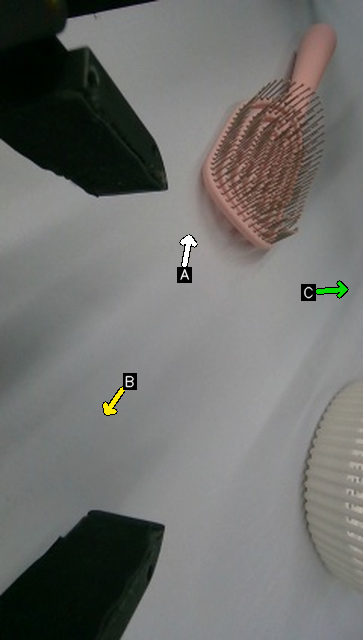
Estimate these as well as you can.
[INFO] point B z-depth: 15.0 cm
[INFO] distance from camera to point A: 19.3 cm
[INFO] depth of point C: 29.0 cm
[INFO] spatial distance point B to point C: 23.8 cm
